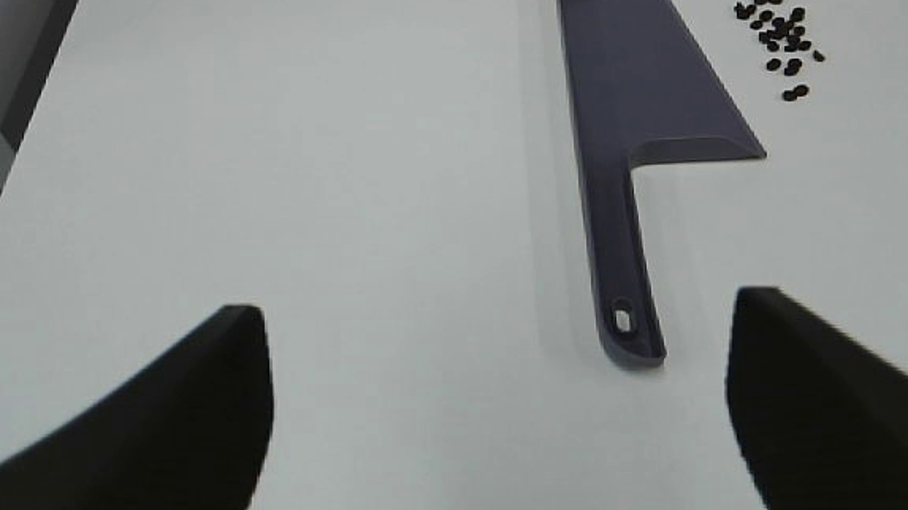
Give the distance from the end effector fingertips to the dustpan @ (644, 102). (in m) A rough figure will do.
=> 0.38
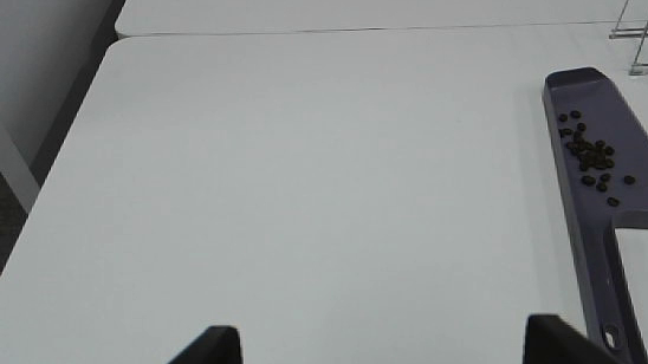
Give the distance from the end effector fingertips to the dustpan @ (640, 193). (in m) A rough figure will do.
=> 0.41
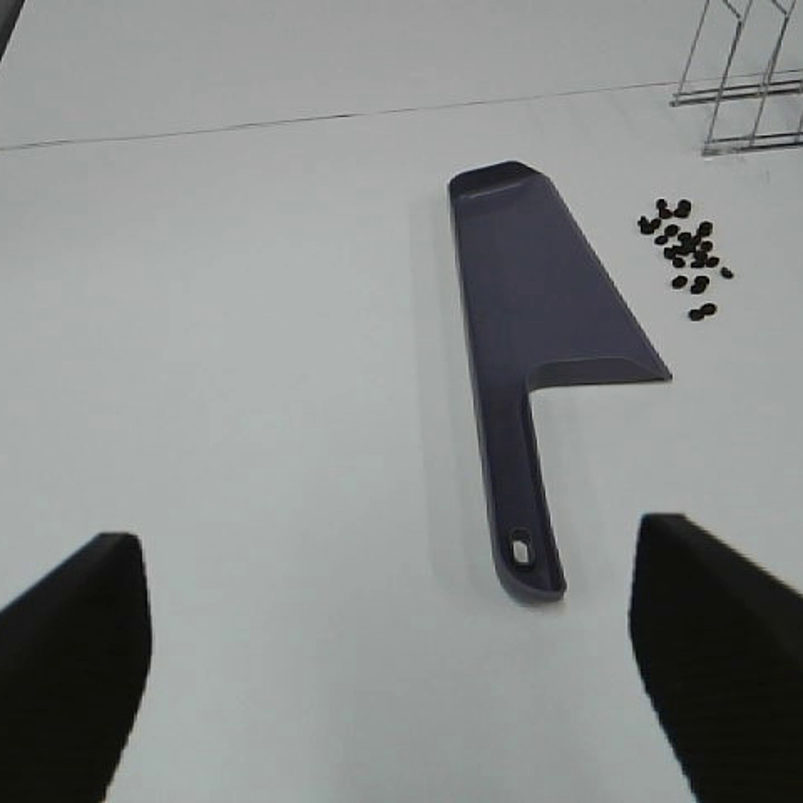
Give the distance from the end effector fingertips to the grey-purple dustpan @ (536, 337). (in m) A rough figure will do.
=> 0.37
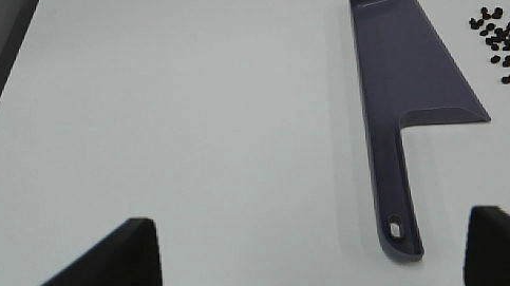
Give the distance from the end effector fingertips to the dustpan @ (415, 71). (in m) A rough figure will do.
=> 0.39
